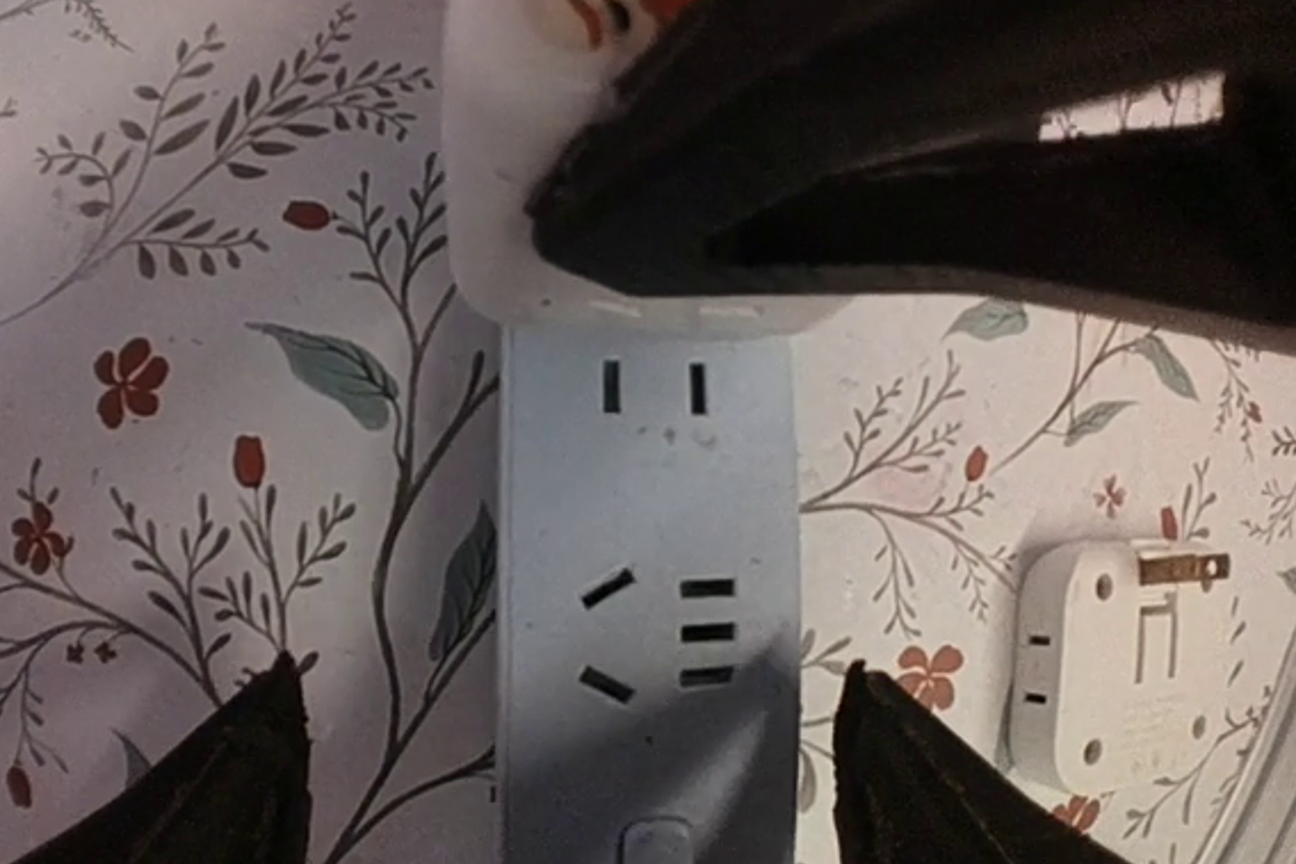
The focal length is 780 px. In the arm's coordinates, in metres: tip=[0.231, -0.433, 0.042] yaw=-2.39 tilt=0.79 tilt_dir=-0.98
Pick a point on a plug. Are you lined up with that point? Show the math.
Plug: at (601, 39)
Going straight down, the gripper lands at: (570, 717)
Gap right in the picture ≈ -0.007 m (measured in the arm's xy plane; from this camera angle, the point appears right of the landing spot)
Gap up in the picture ≈ 0.058 m
Picture right, in the arm's axes = (cos(yaw), sin(yaw)) = (cos(-2.39), sin(-2.39)) = (-0.731, -0.683)
Picture up, in the arm's axes = (-sin(yaw), cos(yaw)) = (0.683, -0.731)
Move = gap right * picture right + gap up * picture up = -0.007 * (-0.731, -0.683) + 0.058 * (0.683, -0.731) = (0.045, -0.038) m
Goal = tip + move = (0.231, -0.433) + (0.045, -0.038) = (0.276, -0.471) m
Distance to move = sqrt(0.045^2 + (-0.038)^2) = 0.059 m
Lined up (within 0.02 m)? 0.059 >= 0.02, so no
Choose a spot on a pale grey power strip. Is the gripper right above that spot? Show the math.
Pale grey power strip: at (646, 587)
Going straight down, the gripper lands at: (570, 717)
Gap right in the picture ≈ 0.011 m
Gap up in the picture ≈ 0.017 m
Picture right, in the arm's axes = (cos(yaw), sin(yaw)) = (cos(-2.39), sin(-2.39)) = (-0.731, -0.683)
Picture up, in the arm's axes = (-sin(yaw), cos(yaw)) = (0.683, -0.731)
Move = gap right * picture right + gap up * picture up = 0.011 * (-0.731, -0.683) + 0.017 * (0.683, -0.731) = (0.004, -0.020) m
Goal = tip + move = (0.231, -0.433) + (0.004, -0.020) = (0.235, -0.453) m
Distance to move = sqrt(0.004^2 + (-0.020)^2) = 0.02040 m
Lined up (within 0.02 m)? 0.02040 >= 0.02, so no
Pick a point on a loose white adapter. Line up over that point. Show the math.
Loose white adapter: at (1114, 666)
Going straight down, the gripper lands at: (570, 717)
Gap right in the picture ≈ 0.120 m
Gap up in the picture ≈ -0.009 m (measured in the arm's xy plane; from this camera angle, the point appears above the landing spot)
Picture right, in the arm's axes = (cos(yaw), sin(yaw)) = (cos(-2.39), sin(-2.39)) = (-0.731, -0.683)
Picture up, in the arm's axes = (-sin(yaw), cos(yaw)) = (0.683, -0.731)
Move = gap right * picture right + gap up * picture up = 0.120 * (-0.731, -0.683) + (-0.009) * (0.683, -0.731) = (-0.094, -0.075) m
Goal = tip + move = (0.231, -0.433) + (-0.094, -0.075) = (0.137, -0.508) m
Distance to move = sqrt((-0.094)^2 + (-0.075)^2) = 0.120 m
Lined up to begin with (within 0.02 m)? 0.120 >= 0.02, so no
